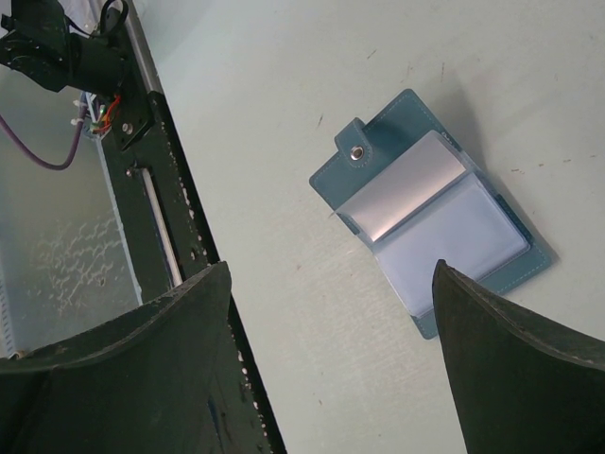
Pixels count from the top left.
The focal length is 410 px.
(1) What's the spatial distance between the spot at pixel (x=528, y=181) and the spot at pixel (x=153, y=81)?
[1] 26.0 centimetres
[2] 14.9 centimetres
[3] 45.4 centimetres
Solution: [3] 45.4 centimetres
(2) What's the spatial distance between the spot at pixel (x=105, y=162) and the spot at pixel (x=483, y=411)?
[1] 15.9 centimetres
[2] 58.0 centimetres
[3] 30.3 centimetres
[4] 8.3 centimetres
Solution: [2] 58.0 centimetres
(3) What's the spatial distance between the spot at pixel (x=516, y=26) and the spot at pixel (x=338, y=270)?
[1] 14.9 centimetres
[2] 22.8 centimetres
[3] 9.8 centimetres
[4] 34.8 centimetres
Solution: [2] 22.8 centimetres
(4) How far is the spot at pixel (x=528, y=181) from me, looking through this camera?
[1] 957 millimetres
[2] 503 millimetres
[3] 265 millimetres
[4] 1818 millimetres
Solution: [3] 265 millimetres
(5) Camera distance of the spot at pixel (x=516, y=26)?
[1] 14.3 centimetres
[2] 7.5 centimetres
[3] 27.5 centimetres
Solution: [3] 27.5 centimetres
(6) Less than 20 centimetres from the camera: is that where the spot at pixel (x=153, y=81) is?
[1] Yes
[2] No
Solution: [2] No
